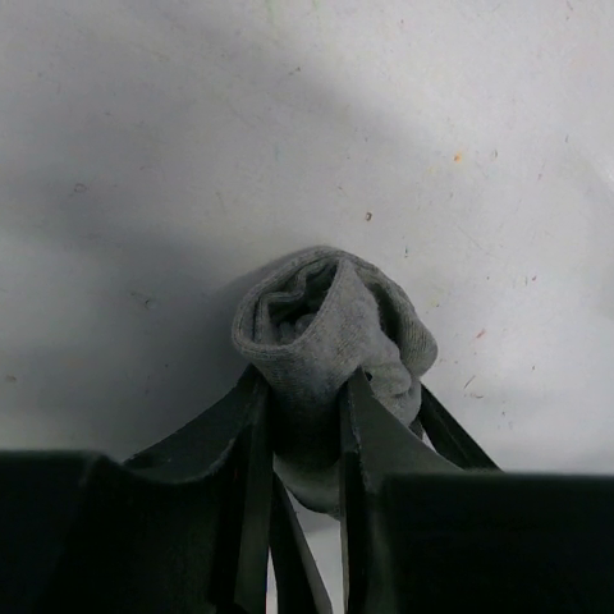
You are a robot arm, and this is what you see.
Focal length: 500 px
What's the horizontal offset of the light grey sock at 326,316 from the tool tip in this view? Report lengths in mm.
The lateral shift required before the jaws line up with the light grey sock at 326,316 is 5 mm to the right.
